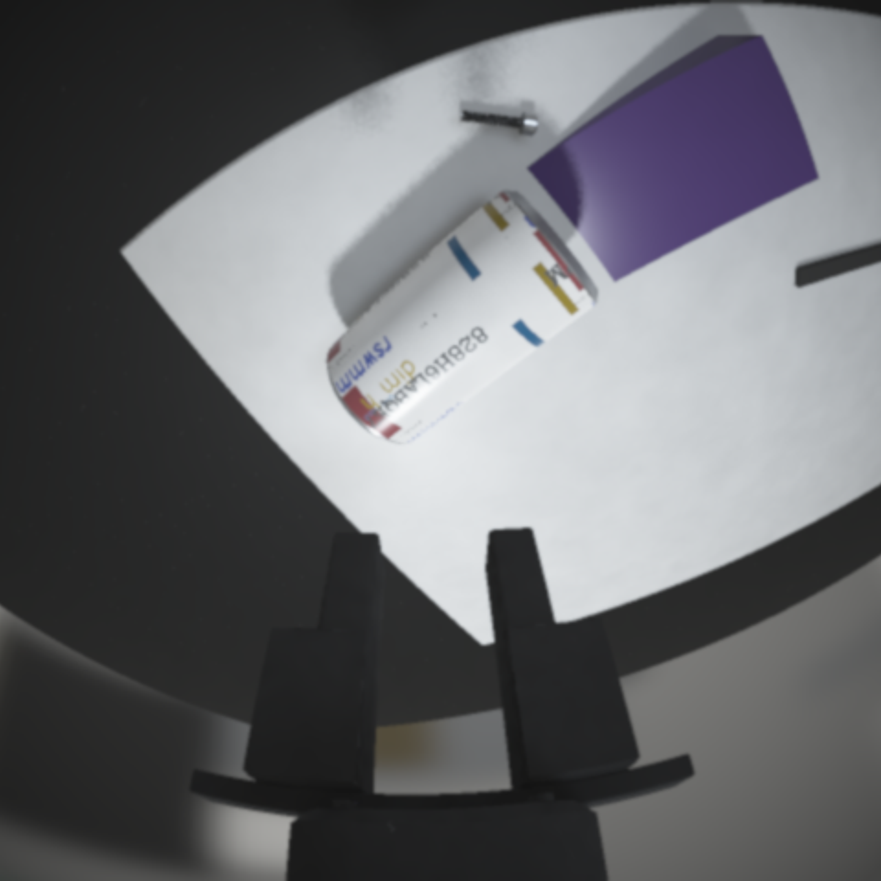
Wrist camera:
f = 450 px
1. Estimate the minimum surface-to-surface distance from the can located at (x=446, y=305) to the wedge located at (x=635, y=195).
around 0.5 inches
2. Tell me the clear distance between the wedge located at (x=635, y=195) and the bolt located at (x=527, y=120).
around 0.5 inches
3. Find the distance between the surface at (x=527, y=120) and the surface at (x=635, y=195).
around 2.7 inches
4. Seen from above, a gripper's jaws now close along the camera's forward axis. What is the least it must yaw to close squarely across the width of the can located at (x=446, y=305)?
around 43°
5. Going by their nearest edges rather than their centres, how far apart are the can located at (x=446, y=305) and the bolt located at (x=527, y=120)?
around 1.1 inches
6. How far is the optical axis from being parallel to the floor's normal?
around 44°
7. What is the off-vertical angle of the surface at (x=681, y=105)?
around 75°
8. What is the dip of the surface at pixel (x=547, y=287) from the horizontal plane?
around 4°
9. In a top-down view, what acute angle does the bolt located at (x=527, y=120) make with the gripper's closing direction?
around 5°
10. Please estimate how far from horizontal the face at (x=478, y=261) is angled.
around 49°
